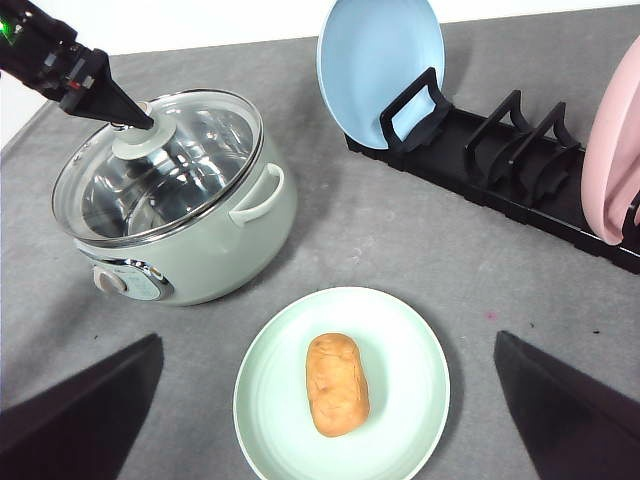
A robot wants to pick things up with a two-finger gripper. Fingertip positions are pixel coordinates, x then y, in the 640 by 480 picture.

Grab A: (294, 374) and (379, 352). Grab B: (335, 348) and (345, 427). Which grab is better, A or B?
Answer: A

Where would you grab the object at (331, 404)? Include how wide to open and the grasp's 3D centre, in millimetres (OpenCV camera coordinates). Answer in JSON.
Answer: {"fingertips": [[301, 392], [379, 378]], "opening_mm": 73, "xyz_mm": [10, 133, 411]}

